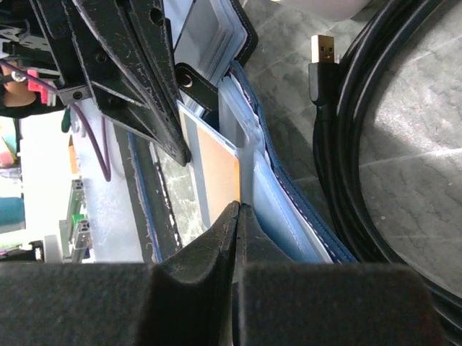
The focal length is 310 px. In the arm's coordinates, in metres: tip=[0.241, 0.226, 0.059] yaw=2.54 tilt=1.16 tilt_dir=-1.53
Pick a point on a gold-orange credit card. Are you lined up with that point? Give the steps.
Gold-orange credit card: at (219, 169)
Spot straight below the gripper: (312, 202)
Gap right in the picture ≈ -0.004 m
Gap up in the picture ≈ 0.019 m
Picture right, in the arm's axes = (cos(yaw), sin(yaw)) = (cos(2.54), sin(2.54)) = (-0.824, 0.566)
Picture up, in the arm's axes = (-sin(yaw), cos(yaw)) = (-0.566, -0.824)
Move = gap right × picture right + gap up × picture up = -0.004 × (-0.824, 0.566) + 0.019 × (-0.566, -0.824) = (-0.007, -0.018) m
Goal = tip + move = (0.241, 0.226) + (-0.007, -0.018) = (0.234, 0.208) m
Distance to move = √((-0.007)² + (-0.018)²) = 0.019 m
Lined up (within 0.02 m)? 0.019 < 0.02, so yes
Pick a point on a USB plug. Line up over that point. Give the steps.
USB plug: at (322, 47)
Spot straight below the gripper: (312, 202)
Gap right in the picture ≈ 0.024 m
Gap up in the picture ≈ 0.076 m
Picture right, in the arm's axes = (cos(yaw), sin(yaw)) = (cos(2.54), sin(2.54)) = (-0.824, 0.566)
Picture up, in the arm's axes = (-sin(yaw), cos(yaw)) = (-0.566, -0.824)
Move = gap right × picture right + gap up × picture up = 0.024 × (-0.824, 0.566) + 0.076 × (-0.566, -0.824) = (-0.063, -0.049) m
Goal = tip + move = (0.241, 0.226) + (-0.063, -0.049) = (0.178, 0.177) m
Distance to move = √((-0.063)² + (-0.049)²) = 0.080 m
Lined up already (within 0.02 m)? 0.080 ≥ 0.02, so no
